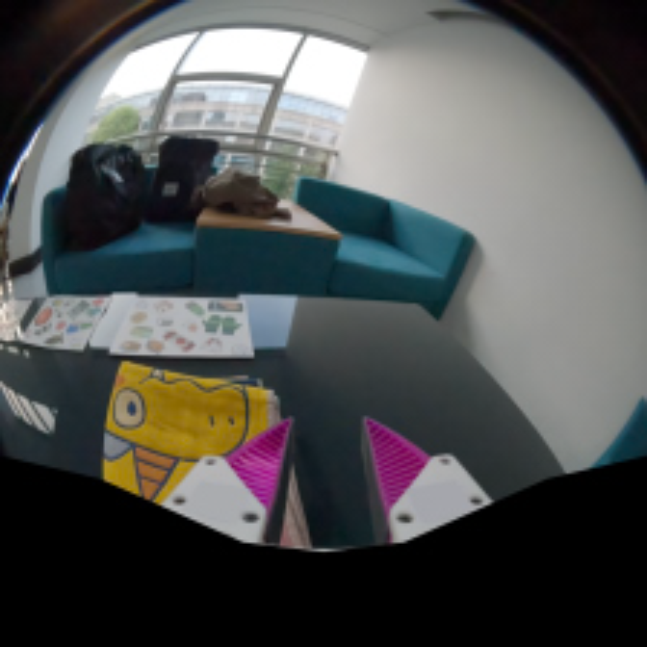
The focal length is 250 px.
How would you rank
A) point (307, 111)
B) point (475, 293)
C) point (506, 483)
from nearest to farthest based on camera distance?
1. point (506, 483)
2. point (475, 293)
3. point (307, 111)

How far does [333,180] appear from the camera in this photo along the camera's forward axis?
2.377 meters

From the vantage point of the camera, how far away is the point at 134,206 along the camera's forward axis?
0.692 meters

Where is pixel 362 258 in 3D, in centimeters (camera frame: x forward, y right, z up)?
(95.5, 14.9, 25.0)

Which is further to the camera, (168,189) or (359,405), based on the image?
(168,189)

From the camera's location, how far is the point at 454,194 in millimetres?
1054

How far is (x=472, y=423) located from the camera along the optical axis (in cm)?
31.0

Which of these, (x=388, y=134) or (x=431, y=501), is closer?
(x=431, y=501)

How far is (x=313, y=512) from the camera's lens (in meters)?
0.175

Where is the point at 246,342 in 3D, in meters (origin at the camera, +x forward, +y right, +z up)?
(0.347, -0.109, -0.028)

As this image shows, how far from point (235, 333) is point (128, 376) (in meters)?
0.180

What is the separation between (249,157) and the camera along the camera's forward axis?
86.18 inches

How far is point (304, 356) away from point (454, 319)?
3.329ft

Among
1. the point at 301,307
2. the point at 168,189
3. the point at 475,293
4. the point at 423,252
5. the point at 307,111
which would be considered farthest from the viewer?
the point at 307,111

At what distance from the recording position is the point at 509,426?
314 mm

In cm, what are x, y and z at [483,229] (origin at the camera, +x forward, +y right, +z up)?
(92.4, 72.8, 42.5)

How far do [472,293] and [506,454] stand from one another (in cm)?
92.8

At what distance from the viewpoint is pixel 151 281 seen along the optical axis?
63.8cm

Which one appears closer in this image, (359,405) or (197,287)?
(359,405)

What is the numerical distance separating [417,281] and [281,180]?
214.8 cm

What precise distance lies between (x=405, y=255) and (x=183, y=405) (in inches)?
50.65

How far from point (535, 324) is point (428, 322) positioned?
59.2 cm

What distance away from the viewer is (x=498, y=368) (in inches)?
34.48
